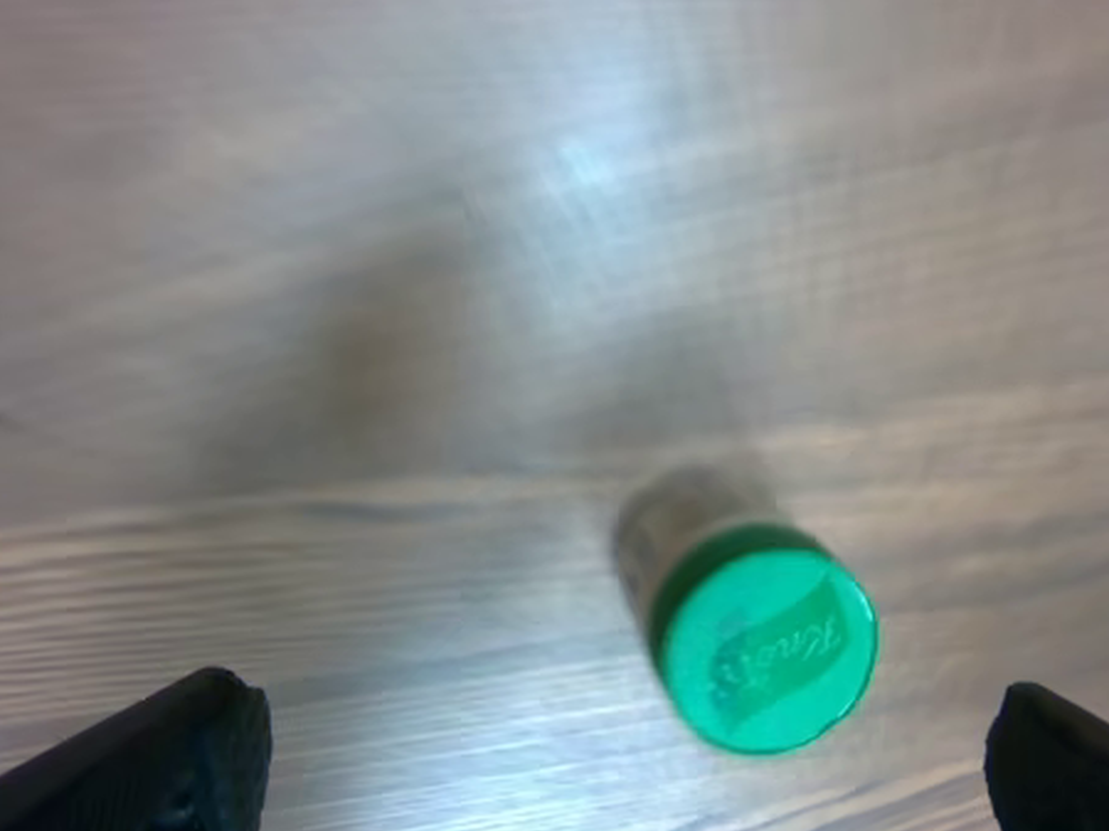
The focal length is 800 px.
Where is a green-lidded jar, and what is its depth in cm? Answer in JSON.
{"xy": [747, 597], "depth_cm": 21.9}
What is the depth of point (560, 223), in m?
0.272
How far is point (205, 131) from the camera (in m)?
0.248
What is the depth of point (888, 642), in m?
0.329
